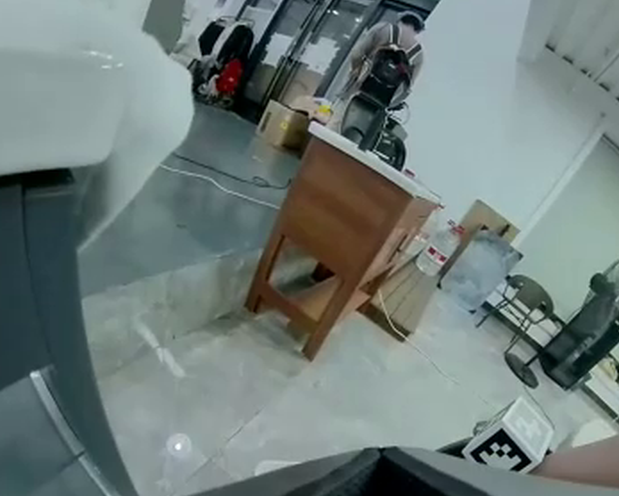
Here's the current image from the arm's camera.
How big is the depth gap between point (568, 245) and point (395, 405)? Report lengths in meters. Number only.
1.3

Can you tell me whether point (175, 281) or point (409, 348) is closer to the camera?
point (175, 281)

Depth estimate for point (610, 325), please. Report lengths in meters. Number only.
1.6

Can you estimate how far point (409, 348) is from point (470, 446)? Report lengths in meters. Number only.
1.3

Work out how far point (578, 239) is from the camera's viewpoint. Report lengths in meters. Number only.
2.2

